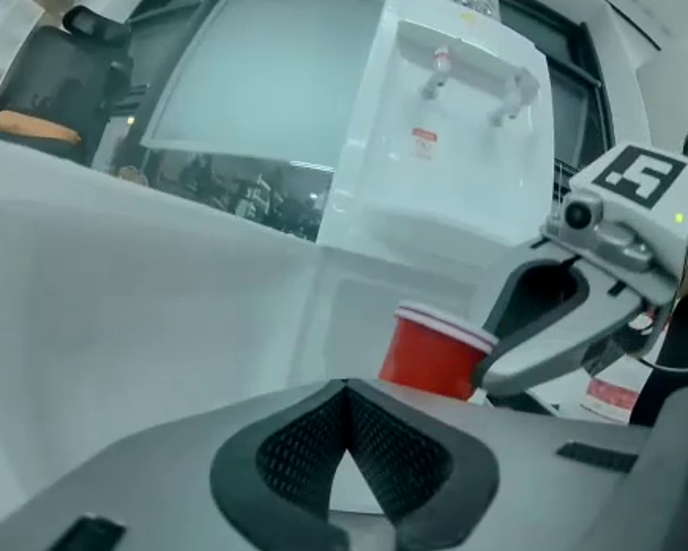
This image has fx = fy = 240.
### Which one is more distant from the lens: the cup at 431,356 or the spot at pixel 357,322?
spot at pixel 357,322

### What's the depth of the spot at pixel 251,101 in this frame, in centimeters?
100.1

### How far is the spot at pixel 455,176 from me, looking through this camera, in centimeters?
28.6

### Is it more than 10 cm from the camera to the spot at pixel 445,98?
Yes

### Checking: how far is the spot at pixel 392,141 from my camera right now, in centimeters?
27.9

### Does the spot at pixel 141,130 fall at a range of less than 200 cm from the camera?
Yes

